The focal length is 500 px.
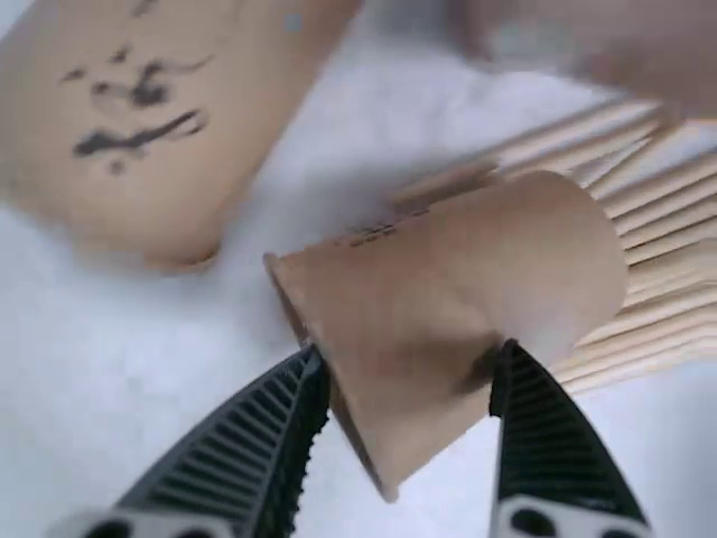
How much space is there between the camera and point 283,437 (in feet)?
0.317

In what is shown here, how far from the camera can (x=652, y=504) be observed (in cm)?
23.9

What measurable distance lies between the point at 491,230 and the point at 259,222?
3.51 inches

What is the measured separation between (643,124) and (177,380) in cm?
20.5

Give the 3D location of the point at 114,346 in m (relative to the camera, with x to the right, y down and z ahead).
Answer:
(-0.102, 0.032, 0.212)

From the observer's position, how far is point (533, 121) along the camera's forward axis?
173 mm

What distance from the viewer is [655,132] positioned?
0.174 meters

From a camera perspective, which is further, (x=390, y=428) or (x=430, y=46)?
(x=430, y=46)

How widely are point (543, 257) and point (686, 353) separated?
116mm

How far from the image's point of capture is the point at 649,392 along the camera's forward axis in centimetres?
21.5

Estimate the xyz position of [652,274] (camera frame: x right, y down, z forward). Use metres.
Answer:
(0.112, 0.002, 0.194)

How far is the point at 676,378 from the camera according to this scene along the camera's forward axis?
8.38 inches

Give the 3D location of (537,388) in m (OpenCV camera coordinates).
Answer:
(0.037, 0.024, 0.105)

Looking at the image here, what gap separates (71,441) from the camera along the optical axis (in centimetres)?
23.3

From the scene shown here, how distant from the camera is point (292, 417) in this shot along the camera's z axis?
102mm

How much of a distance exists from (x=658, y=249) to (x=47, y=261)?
233mm

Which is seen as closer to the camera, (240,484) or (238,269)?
(240,484)

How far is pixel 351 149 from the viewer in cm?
17.7

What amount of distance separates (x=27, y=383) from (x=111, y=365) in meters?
0.040

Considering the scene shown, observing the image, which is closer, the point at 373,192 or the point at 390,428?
the point at 390,428

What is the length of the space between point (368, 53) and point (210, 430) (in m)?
0.127
